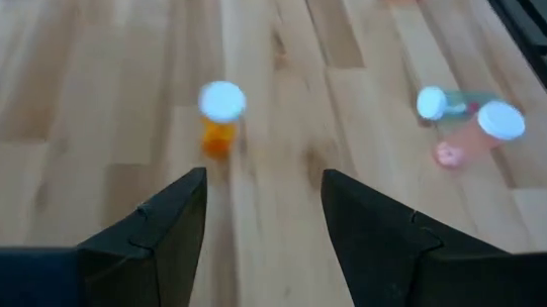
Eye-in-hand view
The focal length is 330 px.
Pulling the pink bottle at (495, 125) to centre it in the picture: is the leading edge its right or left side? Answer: left
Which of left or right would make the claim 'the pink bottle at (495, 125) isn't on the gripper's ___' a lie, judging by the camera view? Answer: right
